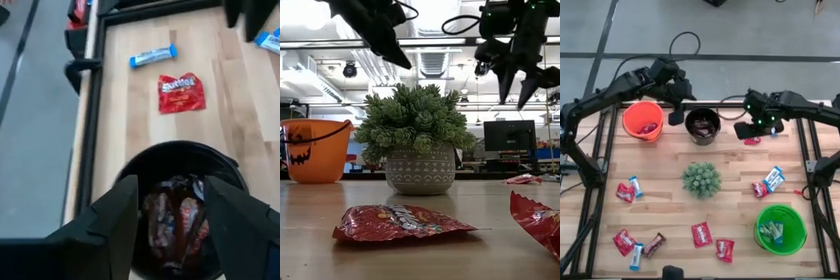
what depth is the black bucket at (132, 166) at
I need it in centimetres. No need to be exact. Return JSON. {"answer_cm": 29}
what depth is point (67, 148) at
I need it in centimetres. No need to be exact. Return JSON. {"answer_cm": 146}
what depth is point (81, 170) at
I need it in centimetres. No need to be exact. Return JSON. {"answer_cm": 41}
